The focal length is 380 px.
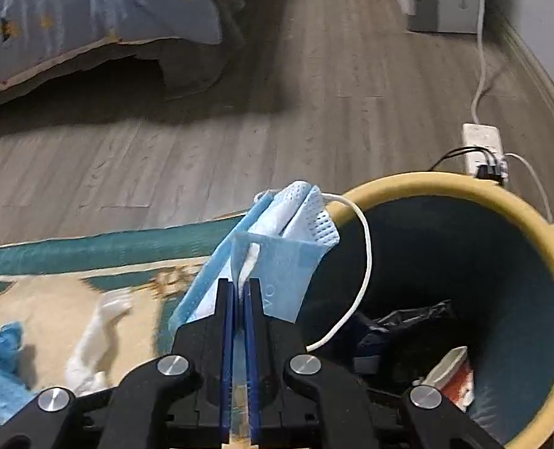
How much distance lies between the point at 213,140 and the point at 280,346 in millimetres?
738

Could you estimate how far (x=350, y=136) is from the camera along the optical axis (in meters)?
0.727

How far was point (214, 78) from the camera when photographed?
900 millimetres

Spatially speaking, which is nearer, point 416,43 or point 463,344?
point 463,344

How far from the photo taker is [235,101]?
0.854m

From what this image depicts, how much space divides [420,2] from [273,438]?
3.549 feet

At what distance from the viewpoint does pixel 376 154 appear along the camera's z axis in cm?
69.0

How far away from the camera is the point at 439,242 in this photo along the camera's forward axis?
1.157 ft

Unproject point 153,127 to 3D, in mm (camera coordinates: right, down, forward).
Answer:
(-295, -233, 856)

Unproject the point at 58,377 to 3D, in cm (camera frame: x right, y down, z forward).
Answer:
(-20.1, 15.0, 29.5)

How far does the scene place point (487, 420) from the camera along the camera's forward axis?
29.8 centimetres

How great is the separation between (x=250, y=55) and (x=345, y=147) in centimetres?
44.6

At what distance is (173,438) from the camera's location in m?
0.068

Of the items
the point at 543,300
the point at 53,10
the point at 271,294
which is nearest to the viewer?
the point at 271,294

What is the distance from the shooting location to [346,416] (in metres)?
0.066

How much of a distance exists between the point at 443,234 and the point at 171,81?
2.614ft

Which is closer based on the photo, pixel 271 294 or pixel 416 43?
pixel 271 294

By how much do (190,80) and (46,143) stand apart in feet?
1.507

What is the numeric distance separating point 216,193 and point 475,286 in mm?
483

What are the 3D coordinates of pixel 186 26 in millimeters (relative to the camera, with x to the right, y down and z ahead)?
(-183, -417, 703)

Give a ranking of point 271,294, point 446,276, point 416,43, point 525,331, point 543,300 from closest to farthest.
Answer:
point 271,294
point 543,300
point 525,331
point 446,276
point 416,43

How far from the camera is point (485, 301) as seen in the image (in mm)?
370

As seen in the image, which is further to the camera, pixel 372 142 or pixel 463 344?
pixel 372 142
